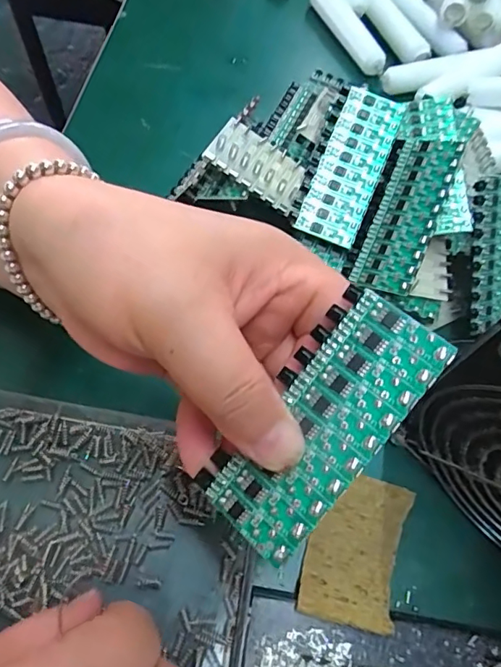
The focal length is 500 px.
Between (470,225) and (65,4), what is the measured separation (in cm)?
95.0

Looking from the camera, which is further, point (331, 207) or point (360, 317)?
point (331, 207)

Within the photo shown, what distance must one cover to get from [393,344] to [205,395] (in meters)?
0.055

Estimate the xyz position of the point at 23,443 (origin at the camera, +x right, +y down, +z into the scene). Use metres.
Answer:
(-0.103, 0.050, 0.227)

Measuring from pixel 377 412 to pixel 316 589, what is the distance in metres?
0.102

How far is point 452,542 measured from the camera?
225 mm

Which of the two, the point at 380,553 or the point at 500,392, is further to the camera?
the point at 380,553

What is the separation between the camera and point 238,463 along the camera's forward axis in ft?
0.493

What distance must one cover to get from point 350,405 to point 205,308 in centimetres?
5.0

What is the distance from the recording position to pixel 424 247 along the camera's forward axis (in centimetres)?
22.9

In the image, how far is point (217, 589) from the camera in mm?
208

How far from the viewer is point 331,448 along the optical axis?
5.62 inches

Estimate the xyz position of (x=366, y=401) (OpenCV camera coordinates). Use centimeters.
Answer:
(3.3, 1.9, 14.2)

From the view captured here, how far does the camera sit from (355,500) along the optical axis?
0.742 feet

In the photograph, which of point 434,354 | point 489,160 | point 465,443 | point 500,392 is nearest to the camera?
point 434,354

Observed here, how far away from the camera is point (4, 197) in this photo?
158 millimetres

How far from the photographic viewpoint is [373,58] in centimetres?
33.9

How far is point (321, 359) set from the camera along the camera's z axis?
0.149 m

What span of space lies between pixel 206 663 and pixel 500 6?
0.399m

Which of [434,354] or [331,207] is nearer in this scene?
[434,354]

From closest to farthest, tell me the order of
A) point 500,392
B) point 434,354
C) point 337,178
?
point 434,354
point 500,392
point 337,178

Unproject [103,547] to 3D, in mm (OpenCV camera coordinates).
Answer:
(-62, 91, 212)

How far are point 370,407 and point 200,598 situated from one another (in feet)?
0.401
